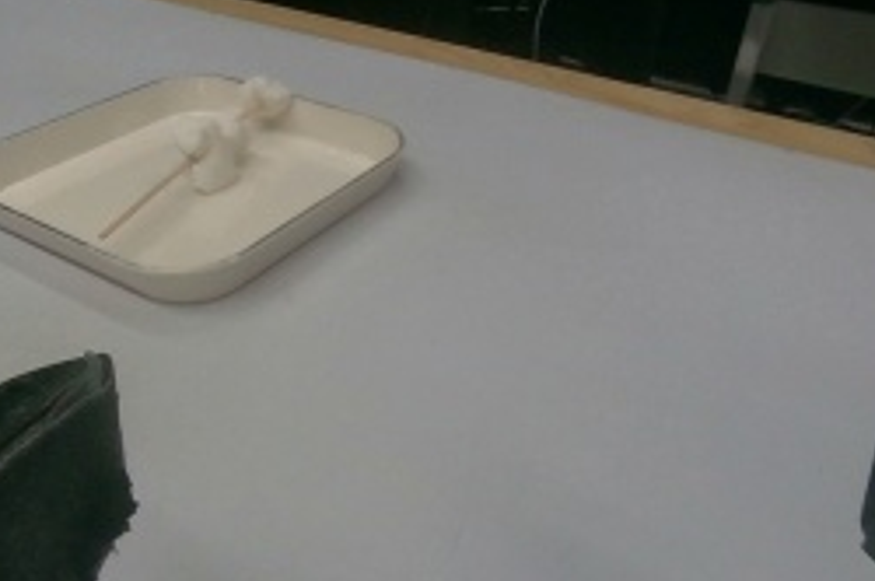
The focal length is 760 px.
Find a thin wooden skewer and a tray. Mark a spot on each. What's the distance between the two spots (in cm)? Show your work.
Thin wooden skewer: pixel (127, 215), depth ≈ 31.3 cm
Tray: pixel (40, 152), depth ≈ 34.3 cm
Difference across the image ≈ 6.2 cm
Depth difference = 34.3 - 31.3 = 3.0 cm
Total distance = √(difference across the image² + depth difference²) = √(6.2² + 3.0²) = 6.9 cm
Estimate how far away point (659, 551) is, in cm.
19.4
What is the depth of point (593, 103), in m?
0.429
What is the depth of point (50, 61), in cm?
46.5
